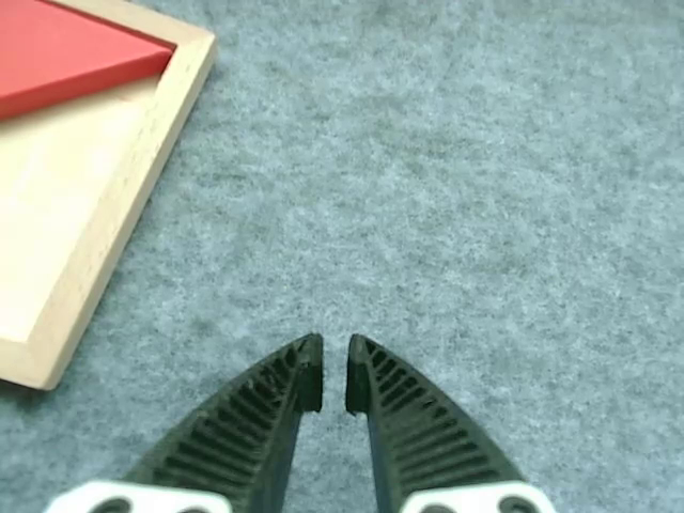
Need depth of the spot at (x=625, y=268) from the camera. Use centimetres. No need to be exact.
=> It's about 17 centimetres away.
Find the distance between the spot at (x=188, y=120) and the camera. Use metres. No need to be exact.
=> The camera is 0.16 metres from the spot at (x=188, y=120).
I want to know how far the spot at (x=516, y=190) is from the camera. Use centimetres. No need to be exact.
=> 17 centimetres from the camera.
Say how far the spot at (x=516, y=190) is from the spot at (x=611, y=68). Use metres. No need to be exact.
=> 0.07 metres
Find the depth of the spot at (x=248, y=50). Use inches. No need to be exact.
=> Roughly 7 inches from the viewpoint.
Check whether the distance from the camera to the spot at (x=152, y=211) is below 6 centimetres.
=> Nope.
